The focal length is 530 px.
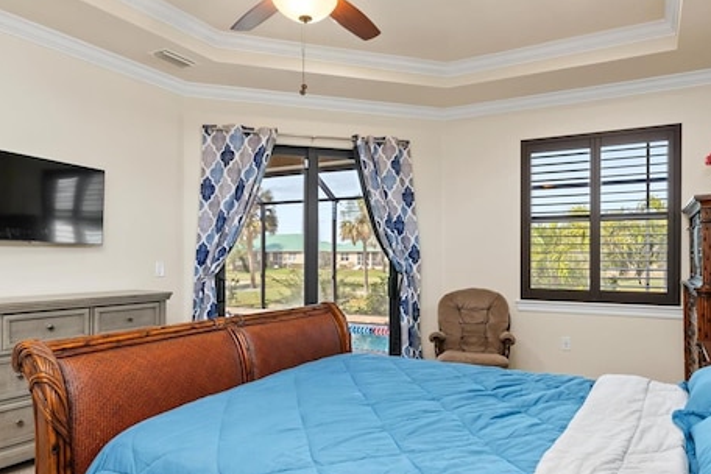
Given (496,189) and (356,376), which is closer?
(356,376)

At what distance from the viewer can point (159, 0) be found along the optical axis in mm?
3697

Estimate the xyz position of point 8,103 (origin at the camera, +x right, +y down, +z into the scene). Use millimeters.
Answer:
(-2197, -843, 3619)

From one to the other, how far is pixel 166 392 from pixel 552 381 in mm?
1633

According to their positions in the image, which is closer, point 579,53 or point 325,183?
point 579,53

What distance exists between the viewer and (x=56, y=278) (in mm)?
3861

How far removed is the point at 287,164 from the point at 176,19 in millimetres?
1652

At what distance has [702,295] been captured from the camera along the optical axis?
318 centimetres

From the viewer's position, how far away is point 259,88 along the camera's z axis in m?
4.86

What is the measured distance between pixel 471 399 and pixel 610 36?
3.19 metres

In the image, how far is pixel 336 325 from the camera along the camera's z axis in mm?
3228

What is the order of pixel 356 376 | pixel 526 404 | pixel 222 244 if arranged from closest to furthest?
1. pixel 526 404
2. pixel 356 376
3. pixel 222 244

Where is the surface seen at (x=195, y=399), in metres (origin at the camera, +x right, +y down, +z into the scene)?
(-0.63, 0.65, 2.17)

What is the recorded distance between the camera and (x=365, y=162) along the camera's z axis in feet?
16.6

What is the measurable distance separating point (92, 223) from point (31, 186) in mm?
484

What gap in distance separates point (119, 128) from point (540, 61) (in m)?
3.35

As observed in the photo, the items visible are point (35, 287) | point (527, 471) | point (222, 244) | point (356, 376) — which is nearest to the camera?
point (527, 471)

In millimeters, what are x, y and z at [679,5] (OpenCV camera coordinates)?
(2030, -1450, 3259)

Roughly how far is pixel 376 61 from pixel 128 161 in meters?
2.15

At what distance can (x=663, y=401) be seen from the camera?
1.94 m

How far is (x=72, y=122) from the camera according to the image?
13.0ft

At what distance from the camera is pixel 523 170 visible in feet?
16.3
